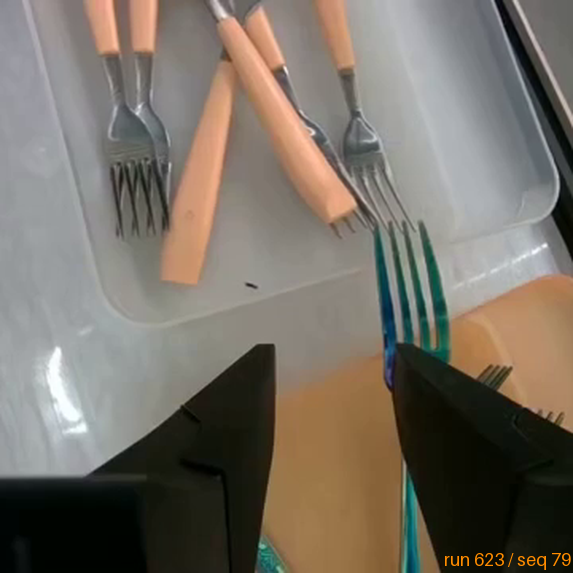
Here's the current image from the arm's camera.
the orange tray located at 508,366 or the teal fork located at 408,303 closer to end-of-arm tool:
The teal fork.
